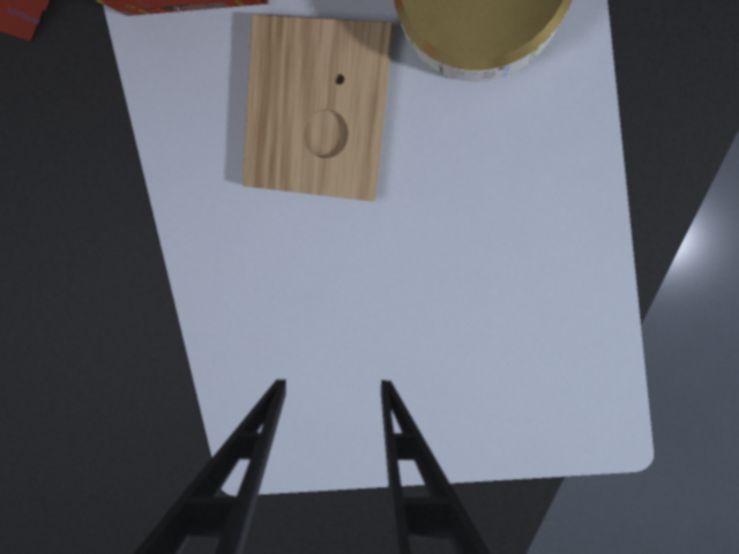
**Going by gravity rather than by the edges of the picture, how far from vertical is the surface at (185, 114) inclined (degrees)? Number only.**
90

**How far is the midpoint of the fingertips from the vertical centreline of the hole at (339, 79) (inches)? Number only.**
5

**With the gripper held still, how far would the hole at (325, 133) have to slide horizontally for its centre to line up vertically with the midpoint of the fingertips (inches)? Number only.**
4

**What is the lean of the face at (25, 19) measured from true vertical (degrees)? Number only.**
0

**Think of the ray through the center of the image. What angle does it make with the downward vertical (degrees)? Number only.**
15

